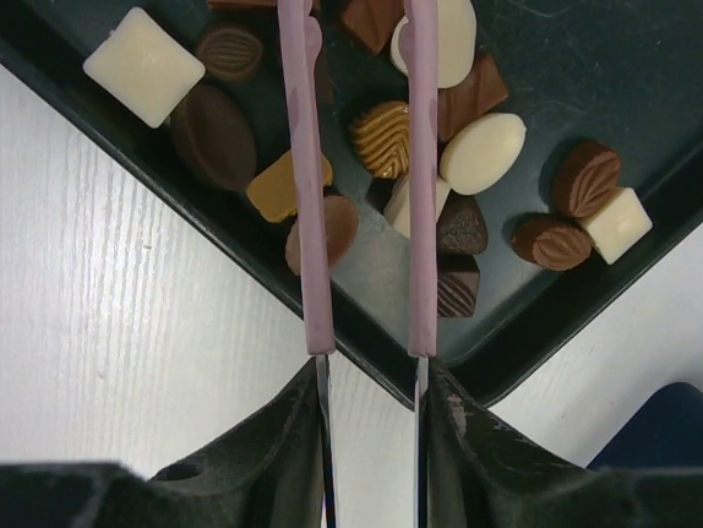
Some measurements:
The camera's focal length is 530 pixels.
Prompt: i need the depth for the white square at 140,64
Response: 6.6 in.

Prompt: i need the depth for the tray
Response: 9.4 in.

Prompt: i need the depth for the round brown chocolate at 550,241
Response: 9.4 in.

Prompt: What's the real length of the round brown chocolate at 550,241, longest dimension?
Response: 1.4 in.

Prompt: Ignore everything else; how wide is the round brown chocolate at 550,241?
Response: 0.9 in.

